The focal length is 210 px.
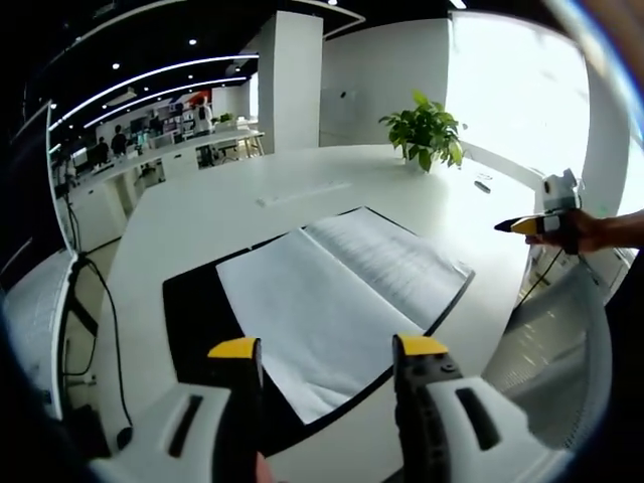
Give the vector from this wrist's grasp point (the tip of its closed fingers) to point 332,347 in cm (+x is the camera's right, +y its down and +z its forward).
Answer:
(0.4, 6.7, 11.2)

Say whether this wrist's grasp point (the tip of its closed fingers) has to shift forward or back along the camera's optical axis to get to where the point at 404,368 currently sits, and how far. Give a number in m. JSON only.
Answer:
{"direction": "back", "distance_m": 0.040}

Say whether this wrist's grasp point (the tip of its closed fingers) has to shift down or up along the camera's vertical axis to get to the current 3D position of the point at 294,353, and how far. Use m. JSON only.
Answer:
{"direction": "down", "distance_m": 0.072}

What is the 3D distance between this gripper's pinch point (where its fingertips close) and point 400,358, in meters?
0.04

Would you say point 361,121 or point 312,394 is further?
point 361,121

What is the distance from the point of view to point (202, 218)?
47.9 centimetres

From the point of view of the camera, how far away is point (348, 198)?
0.57 meters

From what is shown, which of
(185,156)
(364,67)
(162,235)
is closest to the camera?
(162,235)

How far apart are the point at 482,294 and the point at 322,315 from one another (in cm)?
27.9

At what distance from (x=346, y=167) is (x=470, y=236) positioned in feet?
1.87

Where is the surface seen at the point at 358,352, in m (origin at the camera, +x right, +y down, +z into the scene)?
(0.038, 0.130, 0.221)

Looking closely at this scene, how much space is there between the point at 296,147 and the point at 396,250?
2.88 metres

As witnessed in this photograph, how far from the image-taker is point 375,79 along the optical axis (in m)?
2.37

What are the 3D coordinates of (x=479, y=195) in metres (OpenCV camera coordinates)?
(0.635, -0.188, 0.698)

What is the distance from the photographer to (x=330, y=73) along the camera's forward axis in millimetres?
2905

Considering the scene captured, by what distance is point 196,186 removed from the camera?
2.227 feet

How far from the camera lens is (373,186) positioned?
661 mm

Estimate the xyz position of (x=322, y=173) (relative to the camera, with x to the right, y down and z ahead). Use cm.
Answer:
(-1.4, -25.0, 75.8)

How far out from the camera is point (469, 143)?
5.844 ft

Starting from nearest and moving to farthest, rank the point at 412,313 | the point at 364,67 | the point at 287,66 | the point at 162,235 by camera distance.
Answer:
the point at 412,313 → the point at 162,235 → the point at 287,66 → the point at 364,67

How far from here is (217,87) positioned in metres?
4.76

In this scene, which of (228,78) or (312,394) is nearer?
(312,394)

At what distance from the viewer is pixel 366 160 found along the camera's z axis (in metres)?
0.97

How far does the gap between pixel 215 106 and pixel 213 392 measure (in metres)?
7.61

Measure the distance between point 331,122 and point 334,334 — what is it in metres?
3.80

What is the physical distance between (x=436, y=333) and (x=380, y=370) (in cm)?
9.7

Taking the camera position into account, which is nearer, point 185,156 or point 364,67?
point 185,156
